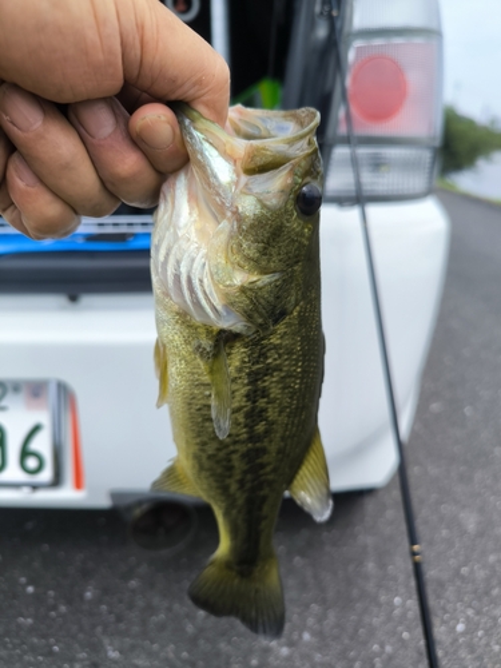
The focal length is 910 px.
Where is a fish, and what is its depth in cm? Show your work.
Location: (243, 344)
Edge pixels: (239, 107), (255, 632)
Size in pixels = √((255 − 239)² + (632 − 107)²) = 525 px
True size ≈ 23.5 cm
Depth = focal length × true size ÷ size in pixels = 910 × 23.5 ÷ 525 = 40.7 cm
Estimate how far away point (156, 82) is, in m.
0.358
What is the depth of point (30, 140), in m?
0.368
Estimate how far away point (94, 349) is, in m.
0.515
